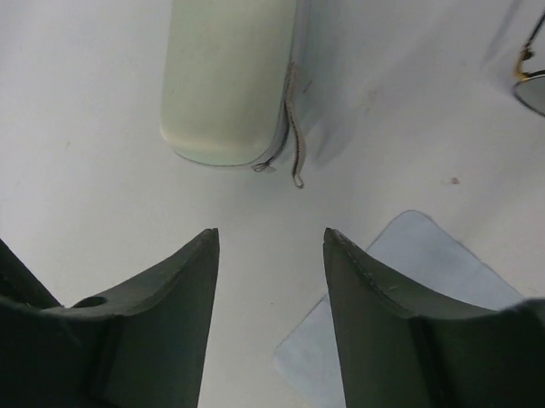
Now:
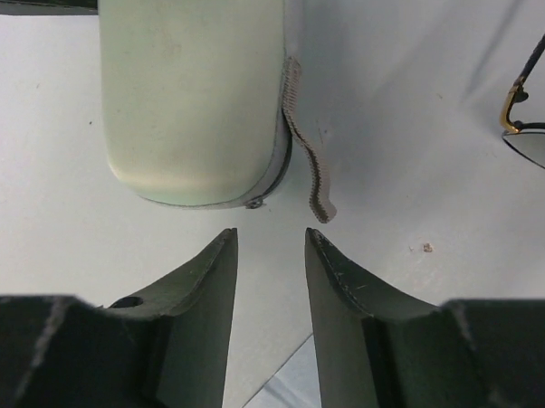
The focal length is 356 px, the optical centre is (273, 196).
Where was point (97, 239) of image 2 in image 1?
[180, 184]
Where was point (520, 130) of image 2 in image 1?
[530, 77]
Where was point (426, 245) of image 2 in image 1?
[454, 179]
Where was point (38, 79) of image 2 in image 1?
[132, 54]
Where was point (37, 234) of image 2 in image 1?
[127, 183]
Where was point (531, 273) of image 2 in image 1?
[537, 198]
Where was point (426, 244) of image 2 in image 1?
[454, 178]
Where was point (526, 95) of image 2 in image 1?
[533, 53]
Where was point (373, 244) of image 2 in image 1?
[412, 179]
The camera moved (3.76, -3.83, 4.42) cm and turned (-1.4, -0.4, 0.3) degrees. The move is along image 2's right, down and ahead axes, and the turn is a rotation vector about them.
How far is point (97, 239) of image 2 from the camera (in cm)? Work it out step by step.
Same point in image 1: (180, 184)
Lens distortion: small
Corrected for the turn = (180, 184) rotated by (1.4, 0.4, -0.3) degrees = (182, 176)
Disparity in x = 182 − 97 = 85 px
Pixels from centre = 182 − 273 = -91 px
Depth = (focal length × move right − pixels from centre × move ahead) ÷ disparity = (356 × 3.76 − (-91) × 4.42) ÷ 85 = (1338.56 − (-402.22)) ÷ 85 = 1740.78 ÷ 85 = 20.5 cm
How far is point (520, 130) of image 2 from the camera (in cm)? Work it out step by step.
Same point in image 1: (530, 77)
Lens distortion: small
Corrected for the turn = (530, 77) rotated by (1.4, 0.4, -0.3) degrees = (535, 65)
Disparity in y = 65 − 130 = -65 px
Pixels from centre = 65 − 196 = -131 px
Depth = (focal length × move down − pixels from centre × move ahead) ÷ disparity = (356 × (-3.83) − (-131) × 4.42) ÷ (-65) = (-1363.48 − (-579.02)) ÷ (-65) = -784.46 ÷ (-65) = 12.1 cm
